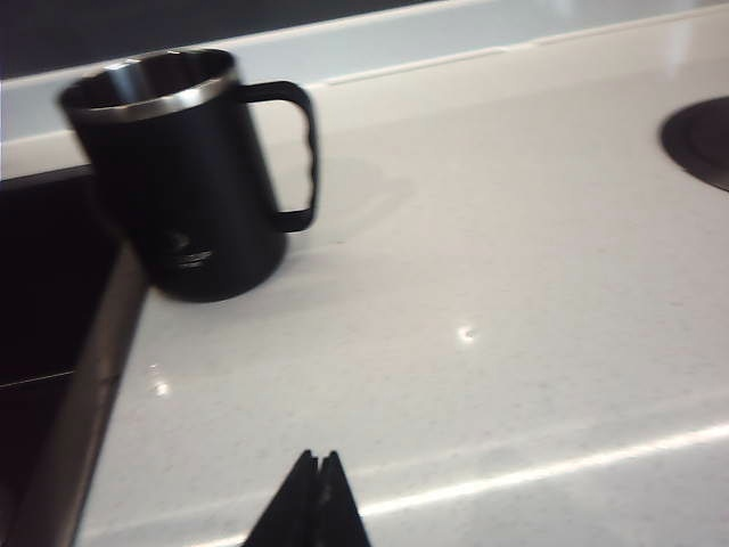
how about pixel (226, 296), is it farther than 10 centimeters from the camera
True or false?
true

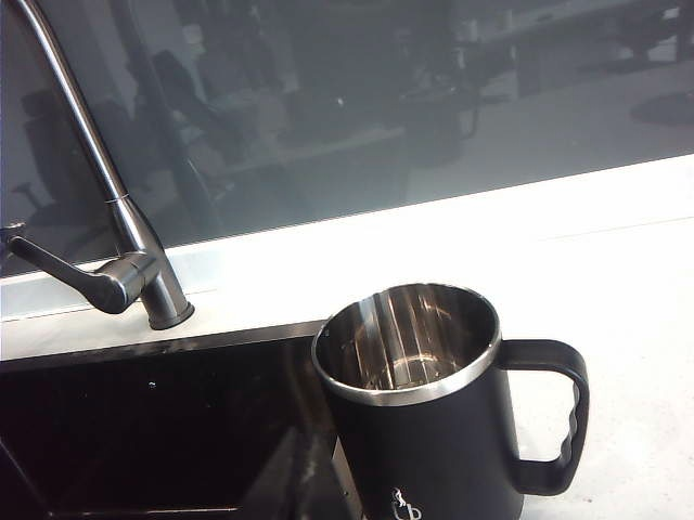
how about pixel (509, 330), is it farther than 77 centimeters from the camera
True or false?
false

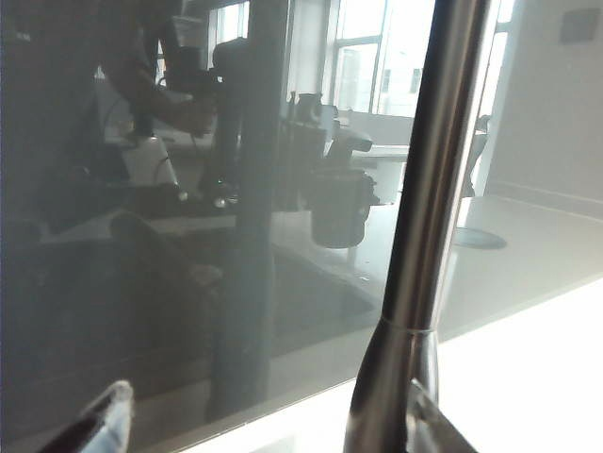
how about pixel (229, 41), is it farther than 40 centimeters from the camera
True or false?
false

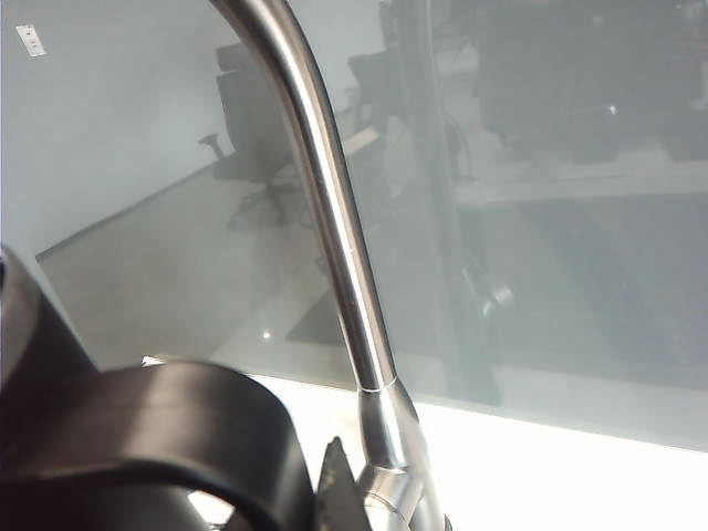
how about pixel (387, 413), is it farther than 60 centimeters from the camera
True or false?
false

